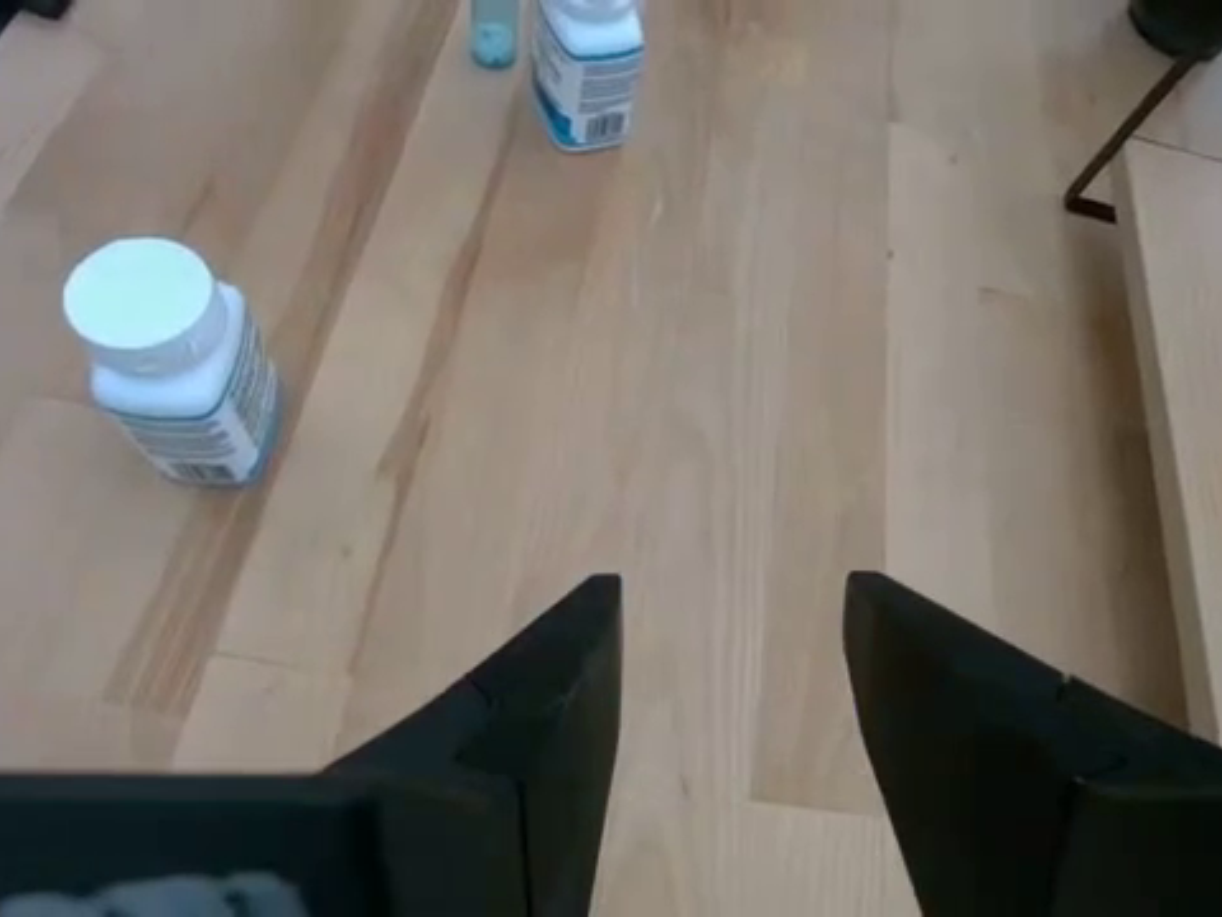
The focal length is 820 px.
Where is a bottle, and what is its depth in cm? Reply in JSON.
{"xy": [182, 373], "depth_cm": 24.1}
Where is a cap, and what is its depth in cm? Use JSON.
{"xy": [143, 301], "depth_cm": 23.1}
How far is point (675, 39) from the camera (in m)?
0.44
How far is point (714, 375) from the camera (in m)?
0.35
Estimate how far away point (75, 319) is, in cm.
22.6
